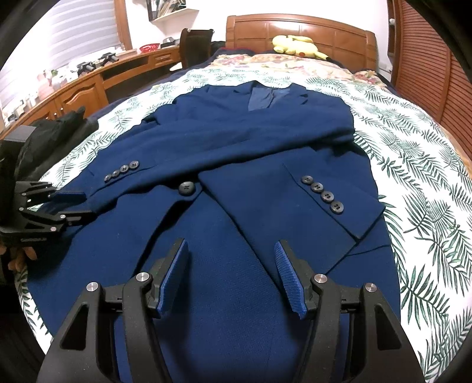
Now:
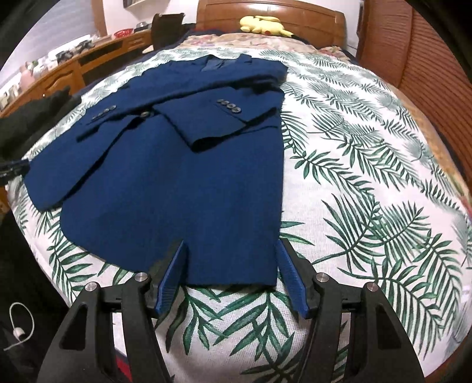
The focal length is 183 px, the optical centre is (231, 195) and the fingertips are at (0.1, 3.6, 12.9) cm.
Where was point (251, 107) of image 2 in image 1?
[348, 196]
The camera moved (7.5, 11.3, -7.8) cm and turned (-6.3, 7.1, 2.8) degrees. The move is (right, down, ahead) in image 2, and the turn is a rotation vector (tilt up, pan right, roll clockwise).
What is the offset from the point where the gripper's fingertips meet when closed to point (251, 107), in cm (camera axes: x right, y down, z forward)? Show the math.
Same point in image 1: (348, 196)
Lens distortion: too large to triangulate
Estimated depth ≈ 25.5 cm
Right of the camera ≈ 3.0 cm
Down from the camera ≈ -13.5 cm
From the fingertips = (right, down, depth) − fingertips = (3.0, -13.5, 25.5) − (0.1, 3.6, 12.9) = (2.9, -17.1, 12.6) cm
Is that point where the fingertips would close? no
